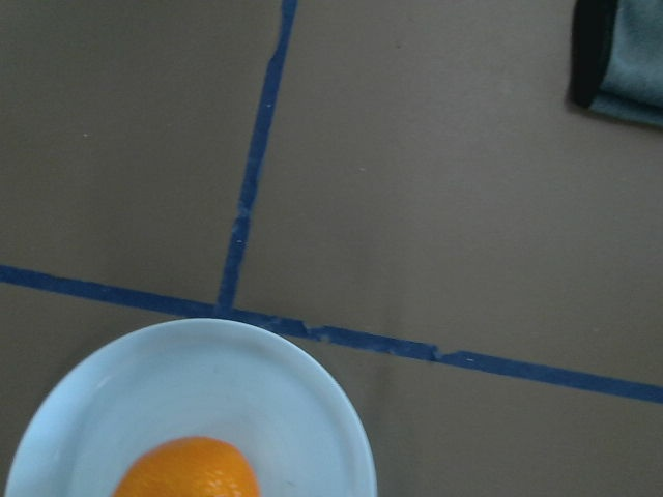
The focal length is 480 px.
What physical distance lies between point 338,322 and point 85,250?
15.5 centimetres

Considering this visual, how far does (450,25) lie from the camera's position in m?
0.32

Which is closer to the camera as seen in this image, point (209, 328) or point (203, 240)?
point (209, 328)

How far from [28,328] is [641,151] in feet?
1.28

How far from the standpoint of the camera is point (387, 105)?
30.4 centimetres

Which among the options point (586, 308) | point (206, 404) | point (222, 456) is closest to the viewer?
point (222, 456)

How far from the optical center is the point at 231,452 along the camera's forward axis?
0.25m

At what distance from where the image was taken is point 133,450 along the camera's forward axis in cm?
26.3

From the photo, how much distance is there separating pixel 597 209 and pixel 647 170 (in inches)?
1.76

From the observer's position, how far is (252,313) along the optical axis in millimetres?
280

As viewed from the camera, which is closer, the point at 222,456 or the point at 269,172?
the point at 222,456

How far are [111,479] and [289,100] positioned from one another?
242mm

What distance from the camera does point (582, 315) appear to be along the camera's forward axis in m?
0.29

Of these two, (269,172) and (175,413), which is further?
(269,172)

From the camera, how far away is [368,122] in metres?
0.30

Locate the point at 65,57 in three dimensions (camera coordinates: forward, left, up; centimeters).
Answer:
(29.9, 16.7, 11.9)

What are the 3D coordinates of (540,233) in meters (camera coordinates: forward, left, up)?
(0.295, -0.128, 0.008)

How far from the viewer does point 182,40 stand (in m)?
0.30

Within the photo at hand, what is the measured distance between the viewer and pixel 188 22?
307 millimetres

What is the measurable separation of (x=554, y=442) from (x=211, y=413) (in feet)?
0.65

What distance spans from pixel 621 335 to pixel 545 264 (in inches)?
2.41

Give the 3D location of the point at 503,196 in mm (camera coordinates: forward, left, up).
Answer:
(298, -106, 32)

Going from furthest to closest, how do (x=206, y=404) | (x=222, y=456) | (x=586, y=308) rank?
(x=586, y=308) > (x=206, y=404) > (x=222, y=456)
